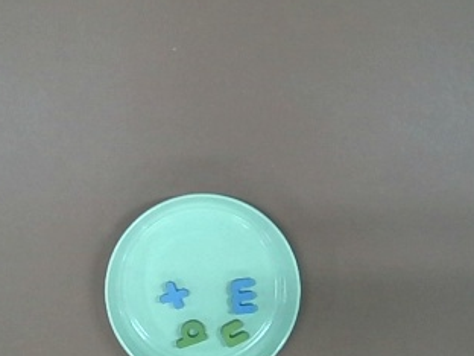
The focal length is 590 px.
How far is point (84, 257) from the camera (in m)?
0.625
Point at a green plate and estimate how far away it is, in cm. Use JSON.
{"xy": [202, 274], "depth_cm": 62.4}
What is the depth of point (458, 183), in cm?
63.0
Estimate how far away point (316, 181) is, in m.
0.627
